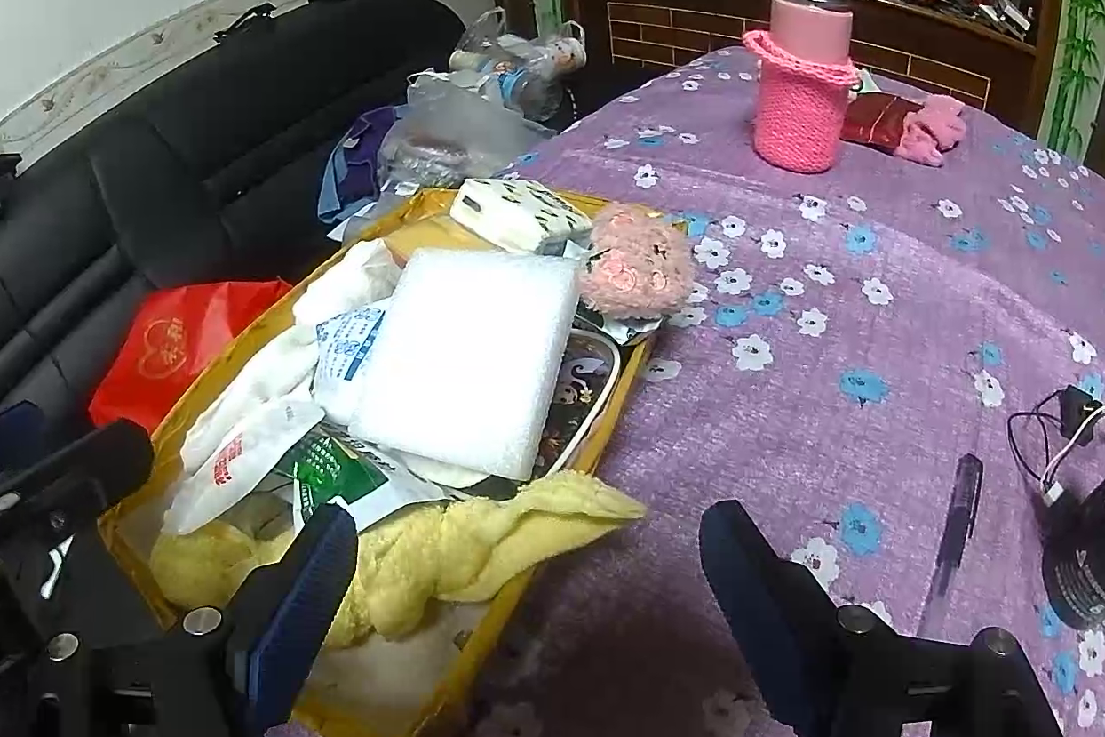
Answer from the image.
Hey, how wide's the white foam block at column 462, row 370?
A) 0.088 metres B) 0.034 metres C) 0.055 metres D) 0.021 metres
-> A)
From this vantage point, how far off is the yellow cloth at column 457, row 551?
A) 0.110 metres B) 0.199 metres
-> B)
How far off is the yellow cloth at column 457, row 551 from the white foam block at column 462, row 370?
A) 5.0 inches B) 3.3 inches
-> B)
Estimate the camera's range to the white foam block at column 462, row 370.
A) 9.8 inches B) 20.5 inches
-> A)
